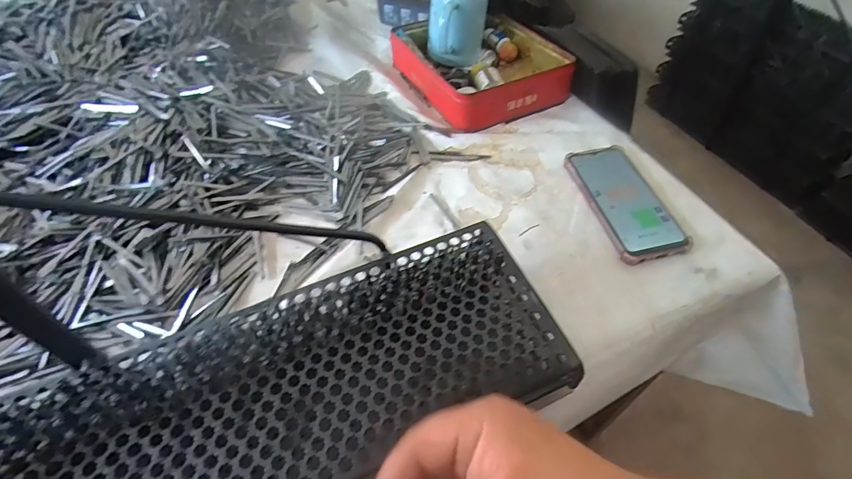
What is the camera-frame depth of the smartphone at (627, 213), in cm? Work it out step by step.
Opposite edges: (579, 151), (661, 257)
Physical span parallel to the image plane: about 15.4 cm
Apparent span = sqrt((661 - 579)^2 + (257 - 151)^2) = 134 px
Focal length: about 440 px
Distance from the camera = focal length * physical span / apparent span = 440 * 15.4 / 134 = 50.6 cm
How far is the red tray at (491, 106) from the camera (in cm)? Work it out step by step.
Opposite edges: (398, 71), (575, 58)
Physical span parallel to the image plane: about 27.5 cm
Apparent span = sqrt((575 - 398)^2 + (71 - 58)^2) = 177 px
Distance from the camera = focal length * physical span / apparent span = 440 * 27.5 / 177 = 68.4 cm
